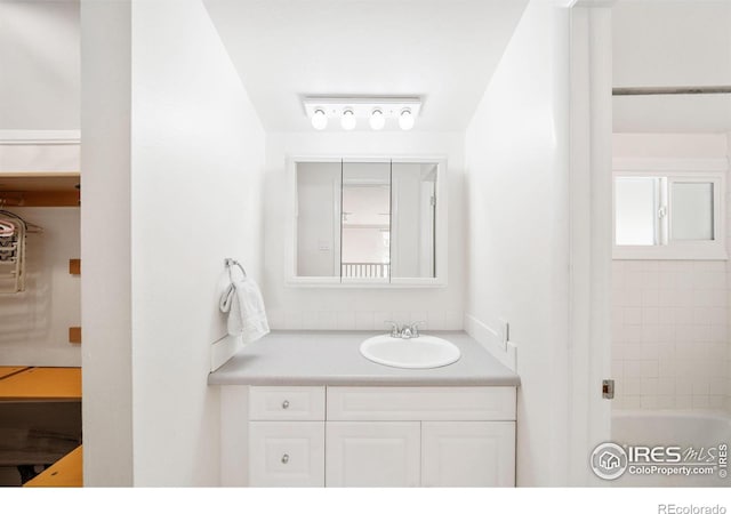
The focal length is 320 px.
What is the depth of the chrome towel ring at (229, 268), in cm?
143.9
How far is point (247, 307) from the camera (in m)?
1.363
